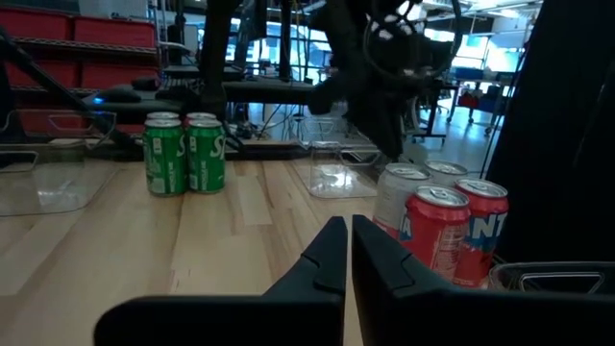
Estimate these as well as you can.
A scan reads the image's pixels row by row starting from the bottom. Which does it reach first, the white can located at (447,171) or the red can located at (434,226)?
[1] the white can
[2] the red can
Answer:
2
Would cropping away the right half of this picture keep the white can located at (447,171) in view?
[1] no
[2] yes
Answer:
1
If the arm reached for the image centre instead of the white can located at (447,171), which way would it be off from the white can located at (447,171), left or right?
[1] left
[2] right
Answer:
1
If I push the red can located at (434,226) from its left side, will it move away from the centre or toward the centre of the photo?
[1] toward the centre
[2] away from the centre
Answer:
2
